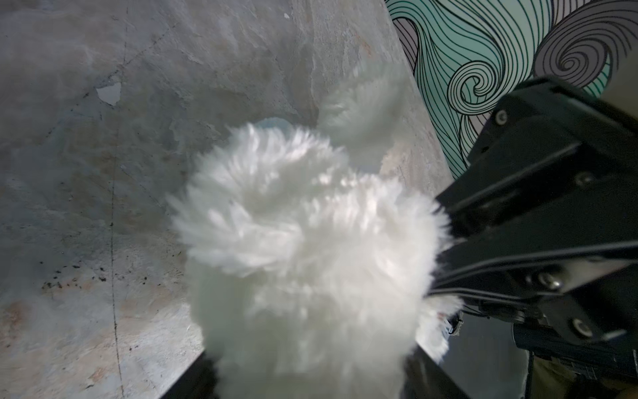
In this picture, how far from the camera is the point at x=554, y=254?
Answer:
About 6.8 cm
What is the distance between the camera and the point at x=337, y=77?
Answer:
About 36.3 cm
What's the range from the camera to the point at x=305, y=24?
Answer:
About 34.0 cm
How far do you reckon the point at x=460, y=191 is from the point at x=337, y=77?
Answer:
About 33.5 cm
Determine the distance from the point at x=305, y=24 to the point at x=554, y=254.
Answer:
About 39.3 cm
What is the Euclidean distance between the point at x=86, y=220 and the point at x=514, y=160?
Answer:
About 26.2 cm
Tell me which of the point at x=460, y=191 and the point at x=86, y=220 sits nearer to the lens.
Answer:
The point at x=460, y=191
